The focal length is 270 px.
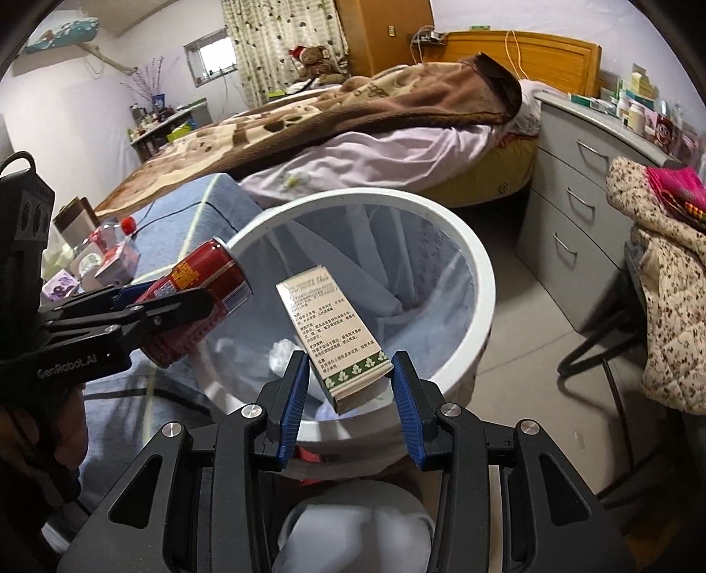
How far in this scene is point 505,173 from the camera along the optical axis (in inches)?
23.87

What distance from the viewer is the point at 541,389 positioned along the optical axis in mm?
527

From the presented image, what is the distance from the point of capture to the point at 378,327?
34.7cm

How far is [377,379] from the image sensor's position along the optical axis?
10.9 cm

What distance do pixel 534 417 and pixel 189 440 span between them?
0.705 metres

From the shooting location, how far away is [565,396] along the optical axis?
1.614 feet

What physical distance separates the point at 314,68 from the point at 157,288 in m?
2.640

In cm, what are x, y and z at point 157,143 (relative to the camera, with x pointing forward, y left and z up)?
(183.1, 179.6, 141.8)

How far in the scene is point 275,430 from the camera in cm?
7.3

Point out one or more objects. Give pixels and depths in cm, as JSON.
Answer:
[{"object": "teddy bear", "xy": [314, 60], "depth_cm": 177.0}]

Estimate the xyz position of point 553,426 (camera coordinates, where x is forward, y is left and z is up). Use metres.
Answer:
(0.456, -0.502, -0.324)

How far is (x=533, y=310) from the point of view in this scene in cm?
67.6

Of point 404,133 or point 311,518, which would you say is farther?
point 404,133

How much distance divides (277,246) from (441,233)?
6.58 inches

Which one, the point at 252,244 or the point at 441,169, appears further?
the point at 441,169

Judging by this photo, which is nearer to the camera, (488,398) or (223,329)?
(223,329)

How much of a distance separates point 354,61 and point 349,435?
260.9 centimetres

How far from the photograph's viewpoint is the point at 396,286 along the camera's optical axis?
328 mm
